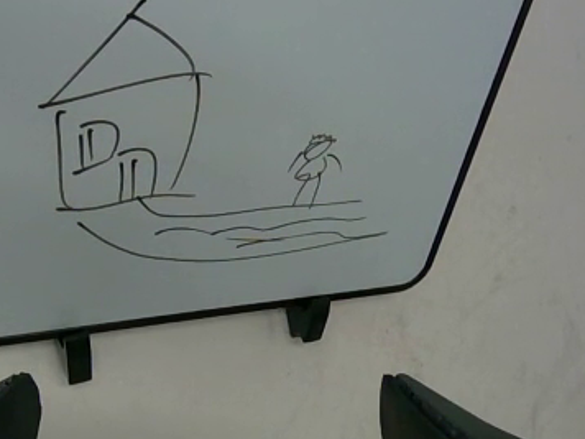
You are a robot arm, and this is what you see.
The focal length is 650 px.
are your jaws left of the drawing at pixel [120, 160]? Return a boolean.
false

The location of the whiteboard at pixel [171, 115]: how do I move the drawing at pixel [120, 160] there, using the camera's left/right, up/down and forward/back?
right: 0.9 in, up: 0.8 in and back: 0.1 in

